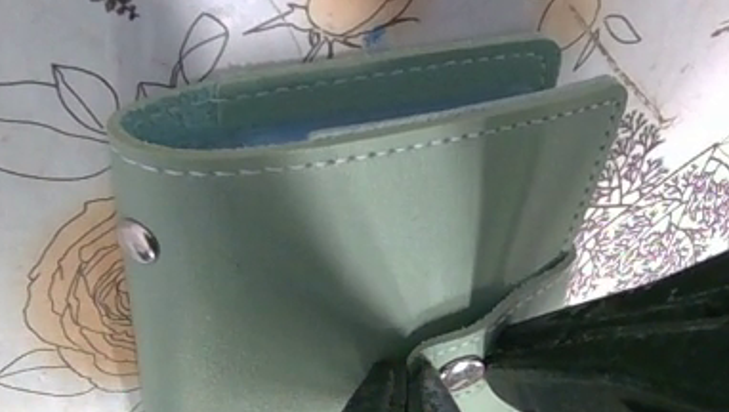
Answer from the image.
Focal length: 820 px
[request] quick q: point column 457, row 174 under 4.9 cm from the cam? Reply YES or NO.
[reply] NO.
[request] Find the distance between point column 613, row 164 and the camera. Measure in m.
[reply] 0.164 m.
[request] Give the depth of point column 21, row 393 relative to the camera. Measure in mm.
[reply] 131 mm.
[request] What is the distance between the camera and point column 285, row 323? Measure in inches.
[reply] 4.9 in.
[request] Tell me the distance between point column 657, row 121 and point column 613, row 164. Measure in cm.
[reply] 1.2 cm.
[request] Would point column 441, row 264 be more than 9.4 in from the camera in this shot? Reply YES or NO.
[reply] NO.
